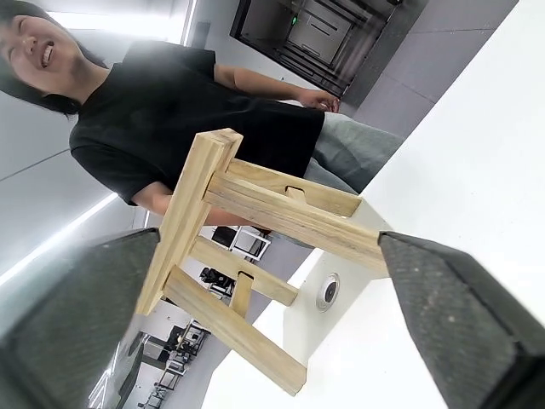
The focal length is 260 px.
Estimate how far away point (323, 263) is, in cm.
42.7
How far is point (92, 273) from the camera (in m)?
0.067
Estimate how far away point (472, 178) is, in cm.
22.2
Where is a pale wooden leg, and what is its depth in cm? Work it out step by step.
Location: (224, 323)
Edges: (168, 279), (303, 385)
Apparent size = sqrt((303 - 168)^2 + (385 - 279)^2) = 172 px
Actual size: about 21.0 cm
Distance from the camera = focal length * actual size / apparent size = 260 * 21.0 / 172 = 31.7 cm
